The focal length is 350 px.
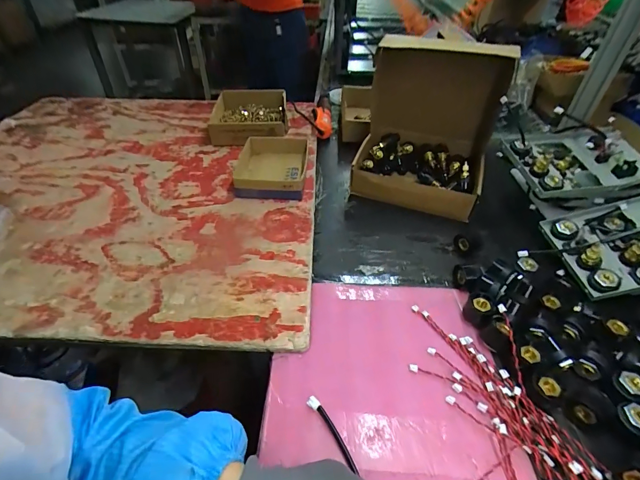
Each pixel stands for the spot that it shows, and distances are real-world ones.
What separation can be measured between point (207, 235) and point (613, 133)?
0.783 m

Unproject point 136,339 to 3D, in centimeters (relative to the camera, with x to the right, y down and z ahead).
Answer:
(-23.6, 12.8, 44.7)

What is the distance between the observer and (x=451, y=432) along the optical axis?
1.244 ft

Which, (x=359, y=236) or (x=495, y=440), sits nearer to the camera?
(x=495, y=440)

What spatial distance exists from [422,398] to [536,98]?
1.003 meters

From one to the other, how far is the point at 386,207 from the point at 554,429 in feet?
1.412

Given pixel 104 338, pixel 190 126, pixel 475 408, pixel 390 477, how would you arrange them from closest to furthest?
pixel 390 477
pixel 475 408
pixel 104 338
pixel 190 126

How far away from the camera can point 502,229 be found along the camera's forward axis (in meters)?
0.649

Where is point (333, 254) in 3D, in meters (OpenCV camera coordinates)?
(0.024, 0.025, 0.592)

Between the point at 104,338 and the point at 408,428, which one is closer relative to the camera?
the point at 408,428

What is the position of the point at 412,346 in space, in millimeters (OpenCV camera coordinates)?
(121, 139, 455)

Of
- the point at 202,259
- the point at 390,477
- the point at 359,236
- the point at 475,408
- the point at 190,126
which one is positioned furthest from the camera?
the point at 190,126

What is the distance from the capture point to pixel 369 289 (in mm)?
531

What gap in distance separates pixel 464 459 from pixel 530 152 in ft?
1.793

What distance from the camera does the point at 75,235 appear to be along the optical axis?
0.586 meters

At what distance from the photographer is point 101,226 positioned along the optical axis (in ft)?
1.976

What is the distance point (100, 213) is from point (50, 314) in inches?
8.57

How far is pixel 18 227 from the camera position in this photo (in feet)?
2.009

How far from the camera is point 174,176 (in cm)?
72.4

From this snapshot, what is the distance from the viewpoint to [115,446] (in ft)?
1.031

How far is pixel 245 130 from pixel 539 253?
627 millimetres

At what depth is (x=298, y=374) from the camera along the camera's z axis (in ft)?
1.404

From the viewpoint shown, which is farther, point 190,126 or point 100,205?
point 190,126
